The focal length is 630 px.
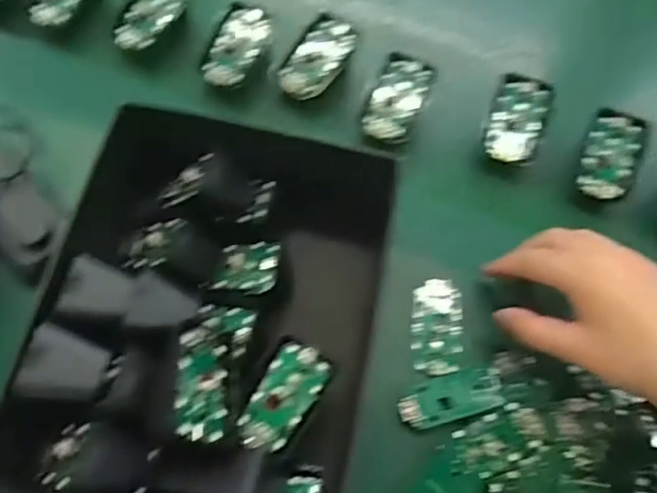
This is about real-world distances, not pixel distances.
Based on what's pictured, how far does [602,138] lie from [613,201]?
1.93 inches

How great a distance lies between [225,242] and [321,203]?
0.072 meters

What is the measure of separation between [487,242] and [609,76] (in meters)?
0.842

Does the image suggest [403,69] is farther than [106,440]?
Yes

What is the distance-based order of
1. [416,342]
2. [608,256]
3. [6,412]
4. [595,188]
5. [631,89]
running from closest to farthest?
[6,412]
[608,256]
[416,342]
[595,188]
[631,89]

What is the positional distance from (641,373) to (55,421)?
0.325 meters

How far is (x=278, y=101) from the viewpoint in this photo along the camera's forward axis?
1.638 feet

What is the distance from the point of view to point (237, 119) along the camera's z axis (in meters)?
0.501

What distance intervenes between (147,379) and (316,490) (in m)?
0.113

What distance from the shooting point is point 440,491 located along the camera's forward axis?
0.383 m

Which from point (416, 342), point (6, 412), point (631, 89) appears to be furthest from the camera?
point (631, 89)

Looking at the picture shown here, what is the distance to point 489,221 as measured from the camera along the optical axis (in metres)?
0.520

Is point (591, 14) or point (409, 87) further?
point (591, 14)

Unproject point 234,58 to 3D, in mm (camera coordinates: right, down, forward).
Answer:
(-75, -150, 501)

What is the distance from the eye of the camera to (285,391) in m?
0.373

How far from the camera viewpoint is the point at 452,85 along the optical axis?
51.5 cm

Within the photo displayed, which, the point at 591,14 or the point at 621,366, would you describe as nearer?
the point at 621,366

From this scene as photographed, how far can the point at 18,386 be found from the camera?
32.3cm

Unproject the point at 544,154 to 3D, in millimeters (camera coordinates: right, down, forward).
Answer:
(169, -72, 491)

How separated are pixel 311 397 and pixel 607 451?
186 mm

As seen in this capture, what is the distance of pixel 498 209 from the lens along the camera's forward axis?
51.6 centimetres

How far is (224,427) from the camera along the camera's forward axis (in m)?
0.346

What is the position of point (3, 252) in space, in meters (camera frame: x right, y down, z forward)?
(-0.220, 0.004, 0.425)
